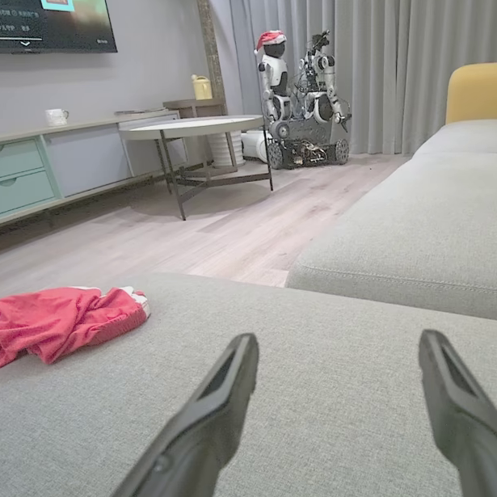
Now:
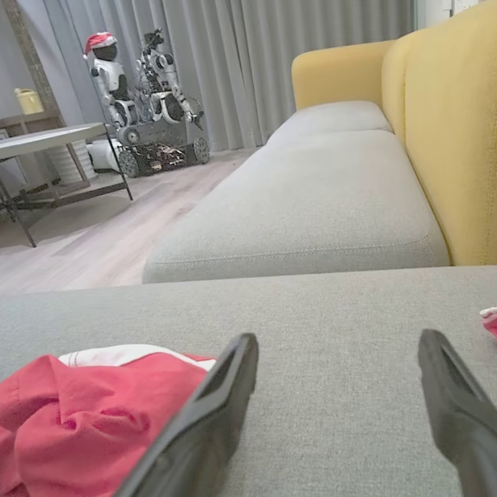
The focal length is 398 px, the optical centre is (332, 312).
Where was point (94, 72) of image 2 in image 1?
[261, 67]
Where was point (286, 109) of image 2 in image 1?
[433, 120]
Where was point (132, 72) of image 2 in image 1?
[294, 70]
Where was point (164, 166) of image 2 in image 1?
[305, 162]
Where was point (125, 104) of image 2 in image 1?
[282, 100]
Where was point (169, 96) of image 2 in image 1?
[323, 96]
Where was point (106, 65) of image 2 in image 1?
[272, 61]
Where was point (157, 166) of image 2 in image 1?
[299, 162]
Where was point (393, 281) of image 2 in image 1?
out of view
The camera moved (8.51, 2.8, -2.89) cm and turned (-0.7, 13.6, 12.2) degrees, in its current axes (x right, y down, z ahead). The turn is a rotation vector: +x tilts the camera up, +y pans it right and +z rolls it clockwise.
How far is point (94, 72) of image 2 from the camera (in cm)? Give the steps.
Same point in image 1: (261, 67)
Lens distortion: too large to triangulate
Depth by eye ≈ 314.8 cm
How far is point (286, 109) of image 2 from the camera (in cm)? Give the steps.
Same point in image 1: (433, 120)
Lens distortion: small
Without the rotation = (433, 120) rotated by (0.7, -13.6, -12.2) degrees = (295, 111)
Disparity in x = 295 - 286 = 9 px, too small to triangulate
Depth by eye ≈ 357.9 cm
